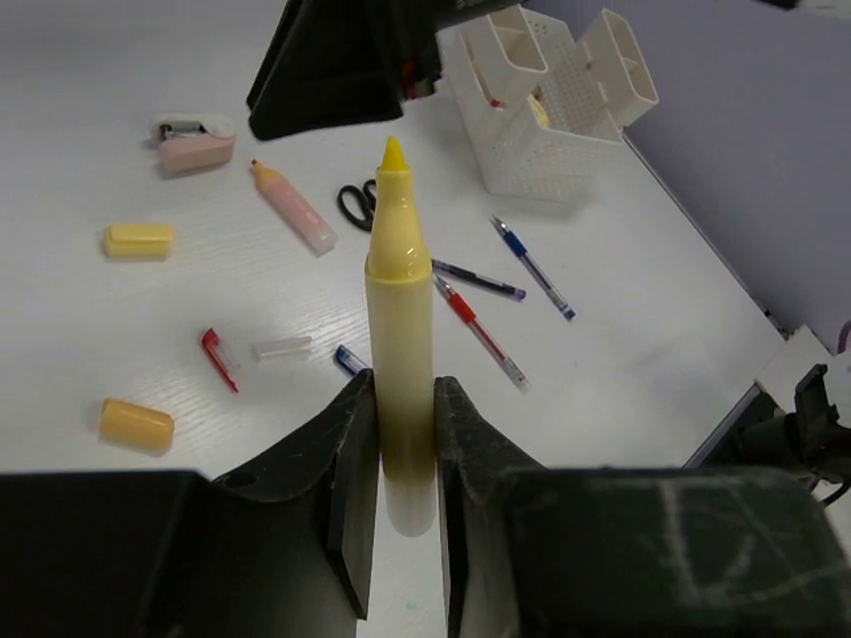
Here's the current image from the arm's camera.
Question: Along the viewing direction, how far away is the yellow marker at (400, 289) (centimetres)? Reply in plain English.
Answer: The range from the camera to the yellow marker at (400, 289) is 10.3 centimetres.

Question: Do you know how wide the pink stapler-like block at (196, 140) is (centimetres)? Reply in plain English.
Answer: The width across the pink stapler-like block at (196, 140) works out to 5.7 centimetres.

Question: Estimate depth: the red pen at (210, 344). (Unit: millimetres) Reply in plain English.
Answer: The red pen at (210, 344) sits 364 millimetres from the camera.

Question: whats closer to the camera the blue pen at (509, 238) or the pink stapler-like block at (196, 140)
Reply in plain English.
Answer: Of the blue pen at (509, 238) and the pink stapler-like block at (196, 140), the lower depth value goes to the pink stapler-like block.

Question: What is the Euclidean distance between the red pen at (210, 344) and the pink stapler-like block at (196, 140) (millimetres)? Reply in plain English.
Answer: Straight-line distance, the red pen at (210, 344) to the pink stapler-like block at (196, 140): 173 millimetres.

